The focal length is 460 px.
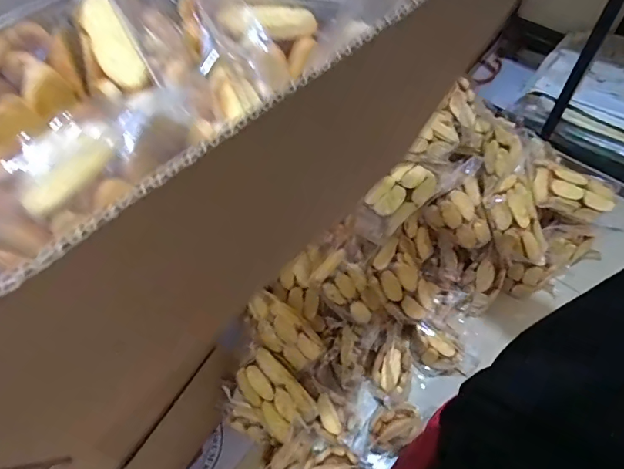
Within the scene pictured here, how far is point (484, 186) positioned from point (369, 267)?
1.437 ft

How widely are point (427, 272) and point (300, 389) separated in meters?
0.431

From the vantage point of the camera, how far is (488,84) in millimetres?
1599

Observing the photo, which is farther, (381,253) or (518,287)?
(518,287)

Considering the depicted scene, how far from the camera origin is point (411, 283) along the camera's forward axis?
1.024 m

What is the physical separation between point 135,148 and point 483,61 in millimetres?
1666

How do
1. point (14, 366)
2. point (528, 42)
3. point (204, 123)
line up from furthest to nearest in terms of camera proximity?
point (528, 42), point (14, 366), point (204, 123)

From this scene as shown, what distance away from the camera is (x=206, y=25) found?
1.327ft

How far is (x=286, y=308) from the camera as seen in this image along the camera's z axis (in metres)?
1.011

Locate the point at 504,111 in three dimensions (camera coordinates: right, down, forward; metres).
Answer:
(0.618, -0.393, 1.462)

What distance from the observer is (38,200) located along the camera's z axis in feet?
1.082

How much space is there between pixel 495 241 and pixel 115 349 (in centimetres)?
91.2

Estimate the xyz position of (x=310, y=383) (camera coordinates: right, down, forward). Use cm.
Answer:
(-0.4, 34.7, 106.4)

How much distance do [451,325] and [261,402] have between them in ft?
1.653

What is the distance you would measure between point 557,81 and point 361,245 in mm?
880

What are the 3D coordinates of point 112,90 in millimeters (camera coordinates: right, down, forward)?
(-166, -120, 381)

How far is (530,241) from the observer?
105.8 centimetres

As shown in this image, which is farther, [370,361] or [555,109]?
[555,109]

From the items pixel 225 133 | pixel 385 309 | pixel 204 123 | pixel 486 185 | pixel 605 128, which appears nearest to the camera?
pixel 225 133

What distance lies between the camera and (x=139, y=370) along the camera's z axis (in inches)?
40.51

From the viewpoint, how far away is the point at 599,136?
134.4cm

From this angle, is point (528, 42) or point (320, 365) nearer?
point (320, 365)

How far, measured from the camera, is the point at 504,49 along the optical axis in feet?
5.577
